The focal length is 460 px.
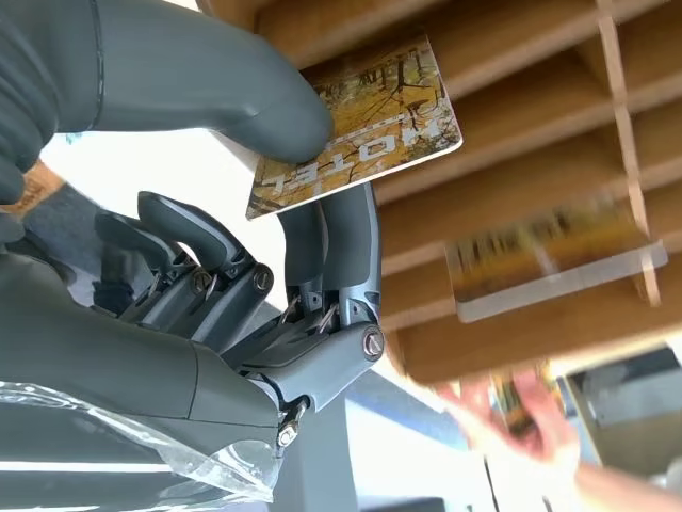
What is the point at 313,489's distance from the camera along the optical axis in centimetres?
97.8

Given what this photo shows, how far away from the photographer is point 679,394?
2475 millimetres

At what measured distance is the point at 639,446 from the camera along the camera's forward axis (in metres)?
2.252

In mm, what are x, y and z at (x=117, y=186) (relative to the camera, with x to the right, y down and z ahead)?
(-114, -36, 232)

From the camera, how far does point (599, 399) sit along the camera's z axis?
2.585 m

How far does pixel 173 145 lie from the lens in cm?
21.9

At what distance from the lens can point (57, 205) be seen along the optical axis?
127.7cm

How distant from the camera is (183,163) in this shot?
0.228m

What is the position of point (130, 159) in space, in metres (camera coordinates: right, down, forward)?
(-0.103, -0.047, 0.222)

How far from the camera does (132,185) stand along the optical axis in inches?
9.19

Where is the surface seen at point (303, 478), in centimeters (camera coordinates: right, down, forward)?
(-8.0, 47.0, 96.0)

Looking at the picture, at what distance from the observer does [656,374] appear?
2550 mm
